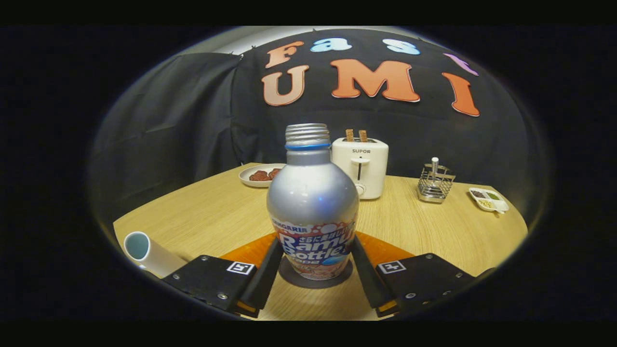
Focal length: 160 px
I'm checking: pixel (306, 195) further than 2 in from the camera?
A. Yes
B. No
A
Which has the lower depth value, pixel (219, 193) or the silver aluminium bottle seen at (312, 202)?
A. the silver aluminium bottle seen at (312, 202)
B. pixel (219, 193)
A
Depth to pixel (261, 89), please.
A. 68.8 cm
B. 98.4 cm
A
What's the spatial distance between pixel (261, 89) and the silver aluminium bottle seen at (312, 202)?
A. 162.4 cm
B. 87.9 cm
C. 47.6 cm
B
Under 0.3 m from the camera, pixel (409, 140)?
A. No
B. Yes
A
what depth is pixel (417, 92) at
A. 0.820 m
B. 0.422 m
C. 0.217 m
B
